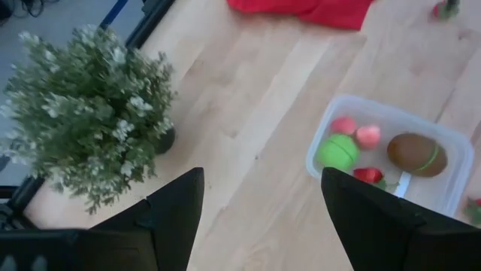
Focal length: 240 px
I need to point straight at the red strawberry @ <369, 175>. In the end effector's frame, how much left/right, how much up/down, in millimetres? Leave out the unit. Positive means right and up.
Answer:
[+155, -99]
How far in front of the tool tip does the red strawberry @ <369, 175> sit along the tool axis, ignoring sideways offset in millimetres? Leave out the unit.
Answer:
185
